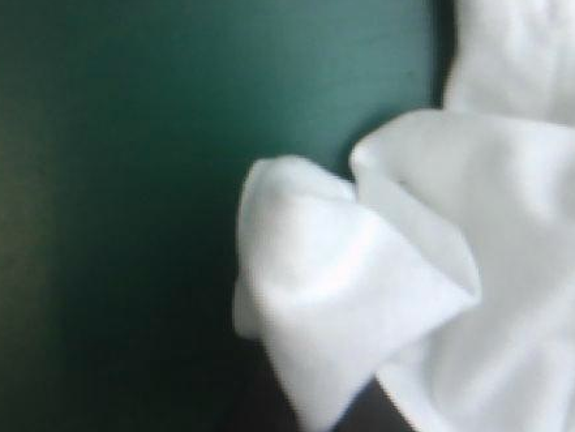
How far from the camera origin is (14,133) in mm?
128

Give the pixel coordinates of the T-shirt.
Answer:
[331,309]

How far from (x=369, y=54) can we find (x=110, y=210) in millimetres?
61

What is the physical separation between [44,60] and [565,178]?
10.4 cm

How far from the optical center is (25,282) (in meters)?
0.134

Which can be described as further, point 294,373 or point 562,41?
point 562,41

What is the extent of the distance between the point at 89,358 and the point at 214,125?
0.182 ft

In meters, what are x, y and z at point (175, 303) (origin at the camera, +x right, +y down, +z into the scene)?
(-0.024, 0.018, 0.137)

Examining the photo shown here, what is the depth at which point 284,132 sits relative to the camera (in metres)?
0.131

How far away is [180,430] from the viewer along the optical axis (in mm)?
143

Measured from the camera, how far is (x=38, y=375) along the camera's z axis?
0.452ft

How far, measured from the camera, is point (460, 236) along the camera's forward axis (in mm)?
131

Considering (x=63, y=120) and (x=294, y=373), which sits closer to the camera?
(x=294, y=373)

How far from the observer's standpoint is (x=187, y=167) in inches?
5.17

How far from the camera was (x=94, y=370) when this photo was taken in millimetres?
138

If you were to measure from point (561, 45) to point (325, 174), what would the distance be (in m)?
0.054

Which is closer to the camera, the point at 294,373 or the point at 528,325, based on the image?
the point at 294,373

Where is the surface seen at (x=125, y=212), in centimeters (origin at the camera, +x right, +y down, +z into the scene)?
(-3.3, -0.1, 13.2)
